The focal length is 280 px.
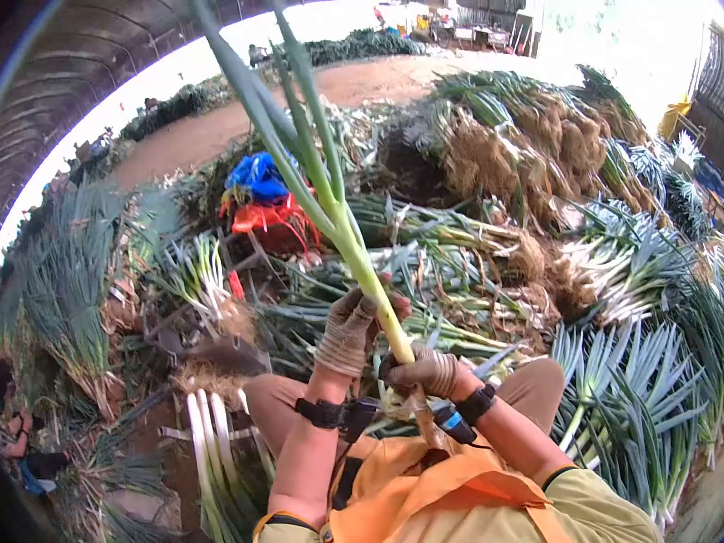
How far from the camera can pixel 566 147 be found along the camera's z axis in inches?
52.04

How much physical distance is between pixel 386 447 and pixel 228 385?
58.7 cm

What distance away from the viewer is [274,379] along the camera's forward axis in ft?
1.880

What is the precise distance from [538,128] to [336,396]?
1.808 meters

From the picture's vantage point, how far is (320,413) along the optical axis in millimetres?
319

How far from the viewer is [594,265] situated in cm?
98.6

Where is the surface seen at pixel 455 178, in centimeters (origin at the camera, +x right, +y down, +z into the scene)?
(48.9, -50.2, 137.3)

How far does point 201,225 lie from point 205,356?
1.077 m

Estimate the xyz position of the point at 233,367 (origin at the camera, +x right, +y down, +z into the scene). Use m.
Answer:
(-0.446, 0.325, 0.849)

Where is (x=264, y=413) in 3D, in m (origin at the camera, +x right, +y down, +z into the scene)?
(-0.213, 0.296, 0.510)

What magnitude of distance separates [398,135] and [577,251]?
5.043 feet

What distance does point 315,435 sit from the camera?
30.4cm

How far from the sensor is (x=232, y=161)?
156.5 cm

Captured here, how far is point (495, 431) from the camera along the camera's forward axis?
1.049 feet

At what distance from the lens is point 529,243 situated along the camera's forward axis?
1009 millimetres

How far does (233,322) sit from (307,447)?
613mm

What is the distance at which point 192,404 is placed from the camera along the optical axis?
67.1 centimetres
